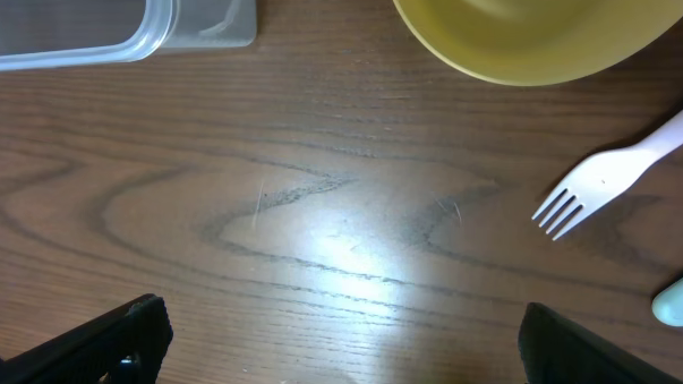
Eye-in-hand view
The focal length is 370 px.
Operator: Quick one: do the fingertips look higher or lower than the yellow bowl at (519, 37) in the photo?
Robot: lower
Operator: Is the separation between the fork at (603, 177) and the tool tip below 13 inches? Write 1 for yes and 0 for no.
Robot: 1
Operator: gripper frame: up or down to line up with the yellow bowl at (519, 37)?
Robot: up
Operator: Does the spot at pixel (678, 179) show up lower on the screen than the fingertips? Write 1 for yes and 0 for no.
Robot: 0
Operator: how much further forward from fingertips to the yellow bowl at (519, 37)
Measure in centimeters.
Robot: 12.1 centimeters
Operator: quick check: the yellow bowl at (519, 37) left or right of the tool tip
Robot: right
